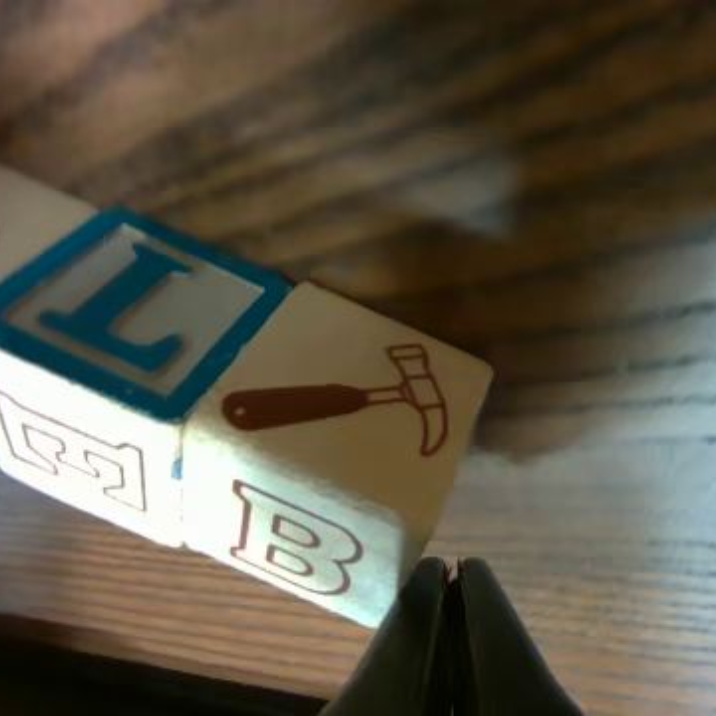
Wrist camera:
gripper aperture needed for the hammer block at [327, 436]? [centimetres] Roughly 3.1 cm
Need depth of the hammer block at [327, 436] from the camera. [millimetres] Roughly 77 mm
